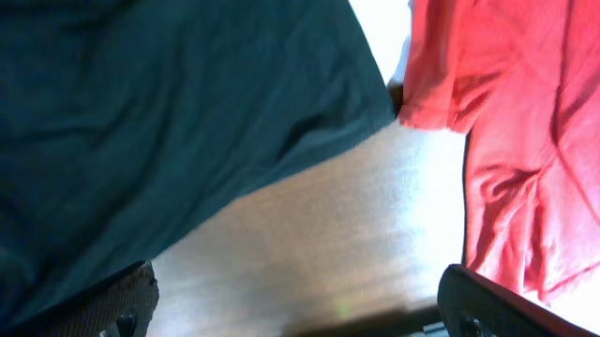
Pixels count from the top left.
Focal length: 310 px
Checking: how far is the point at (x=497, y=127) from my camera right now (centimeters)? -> 29.5 centimeters
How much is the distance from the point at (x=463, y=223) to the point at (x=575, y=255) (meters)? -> 0.132 meters
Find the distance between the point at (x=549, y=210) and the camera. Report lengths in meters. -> 0.324 meters
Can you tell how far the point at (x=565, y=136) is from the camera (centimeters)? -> 29.1 centimeters
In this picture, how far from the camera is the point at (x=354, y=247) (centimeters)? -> 35.9 centimeters
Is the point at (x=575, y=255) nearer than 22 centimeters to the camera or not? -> Nope
